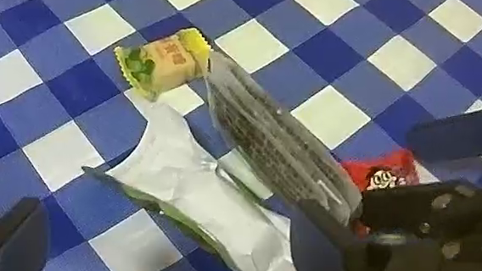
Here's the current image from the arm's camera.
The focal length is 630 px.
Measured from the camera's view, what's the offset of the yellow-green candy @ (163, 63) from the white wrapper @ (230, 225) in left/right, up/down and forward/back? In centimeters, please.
2.6 cm left, 6.0 cm up and 6.8 cm forward
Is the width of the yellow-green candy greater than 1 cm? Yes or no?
Yes
